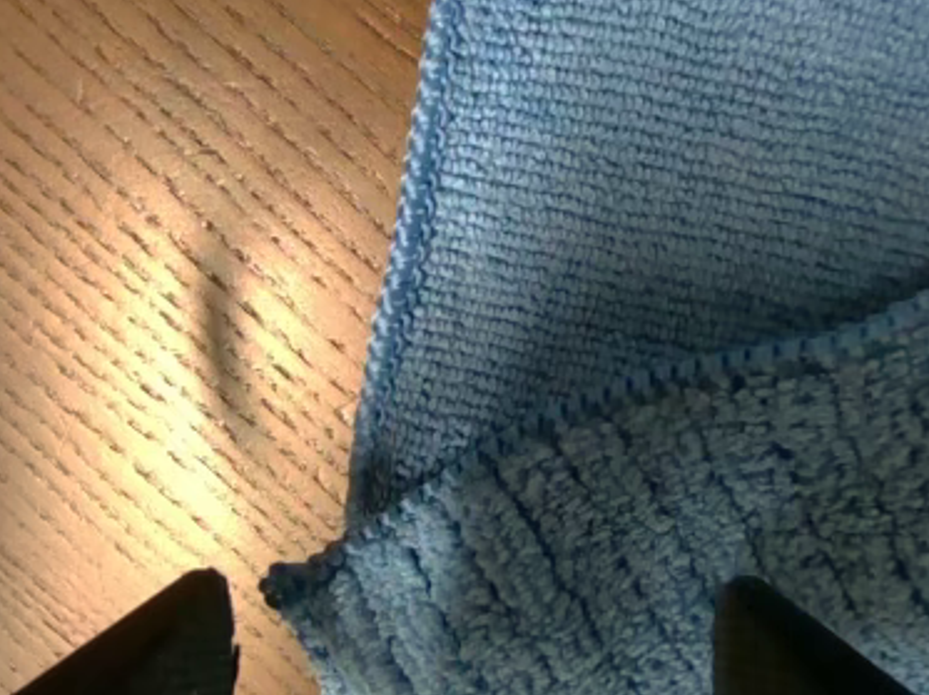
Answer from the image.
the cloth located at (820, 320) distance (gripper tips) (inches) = 2
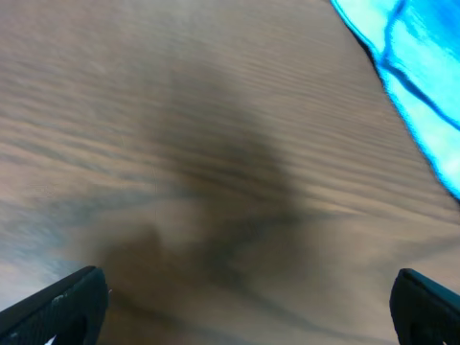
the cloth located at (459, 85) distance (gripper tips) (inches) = 11
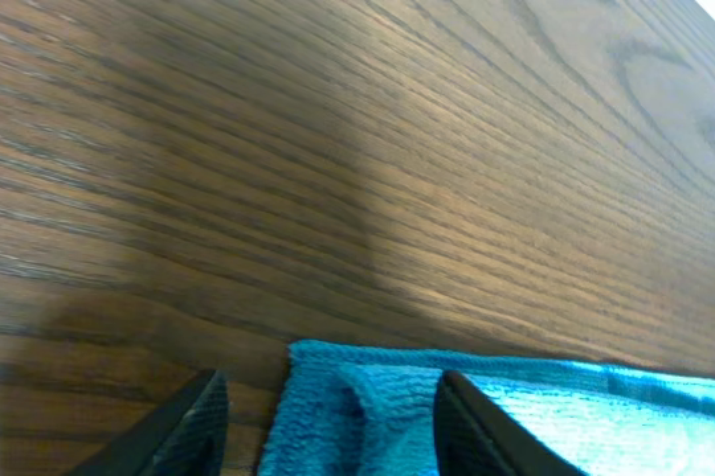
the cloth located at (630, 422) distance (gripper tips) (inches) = 5
